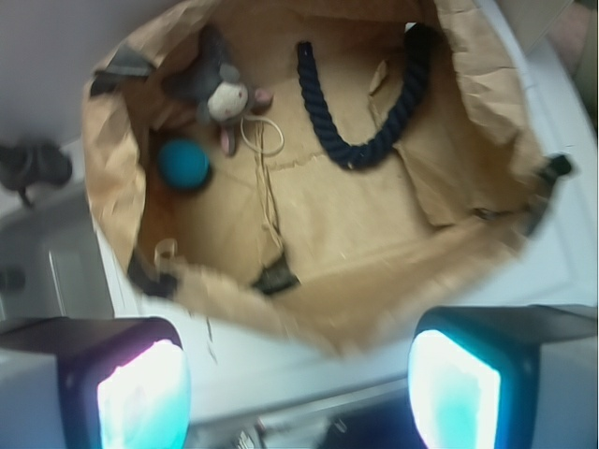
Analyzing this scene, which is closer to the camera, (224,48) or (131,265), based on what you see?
(131,265)

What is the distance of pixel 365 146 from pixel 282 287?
0.130 m

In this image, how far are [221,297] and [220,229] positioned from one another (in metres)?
0.130

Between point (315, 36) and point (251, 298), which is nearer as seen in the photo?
point (251, 298)

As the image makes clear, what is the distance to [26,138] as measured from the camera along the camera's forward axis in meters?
0.308

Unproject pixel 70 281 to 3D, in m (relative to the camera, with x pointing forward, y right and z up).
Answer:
(0.317, -0.228, -0.056)

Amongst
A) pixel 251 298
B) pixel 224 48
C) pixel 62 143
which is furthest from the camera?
pixel 62 143

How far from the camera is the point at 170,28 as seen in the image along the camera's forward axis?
7.16 inches

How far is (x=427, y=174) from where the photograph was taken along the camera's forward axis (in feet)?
0.810

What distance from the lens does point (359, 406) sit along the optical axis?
0.242 meters

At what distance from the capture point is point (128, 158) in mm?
176

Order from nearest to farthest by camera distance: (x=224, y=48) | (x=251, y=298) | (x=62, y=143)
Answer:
(x=251, y=298) → (x=224, y=48) → (x=62, y=143)

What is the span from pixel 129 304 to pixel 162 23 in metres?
0.228

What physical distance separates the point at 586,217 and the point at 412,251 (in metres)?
0.150

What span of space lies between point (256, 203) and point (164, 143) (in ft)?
0.309

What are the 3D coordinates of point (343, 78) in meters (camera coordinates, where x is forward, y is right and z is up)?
(0.262, 0.050, 0.130)

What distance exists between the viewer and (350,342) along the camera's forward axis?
141 millimetres

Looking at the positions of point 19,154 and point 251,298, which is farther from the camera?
point 19,154

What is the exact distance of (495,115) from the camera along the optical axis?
15.2 centimetres

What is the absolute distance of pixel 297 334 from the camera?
0.462ft

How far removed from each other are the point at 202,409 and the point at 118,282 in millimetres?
137

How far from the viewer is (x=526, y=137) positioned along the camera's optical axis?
0.471 feet

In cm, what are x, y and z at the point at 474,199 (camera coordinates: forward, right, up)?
(23.6, 14.8, 2.3)
